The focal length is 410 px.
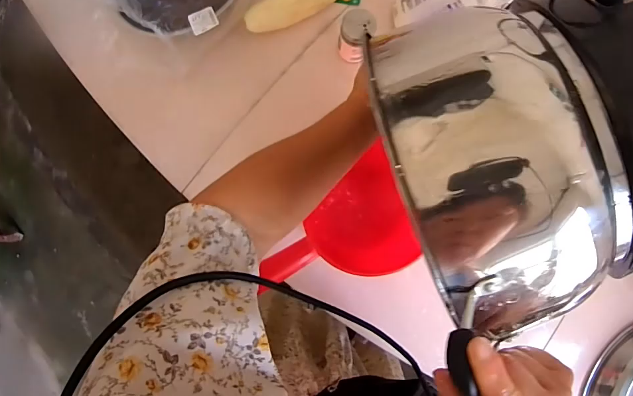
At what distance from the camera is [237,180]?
0.337 metres

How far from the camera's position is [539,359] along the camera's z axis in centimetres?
21.4

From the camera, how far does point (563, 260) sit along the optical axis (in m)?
0.242

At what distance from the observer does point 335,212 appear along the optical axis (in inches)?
20.98

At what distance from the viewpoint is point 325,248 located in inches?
19.85

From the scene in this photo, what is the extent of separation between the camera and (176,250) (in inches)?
10.75

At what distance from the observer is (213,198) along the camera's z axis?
317 mm

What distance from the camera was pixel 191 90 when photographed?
0.558m
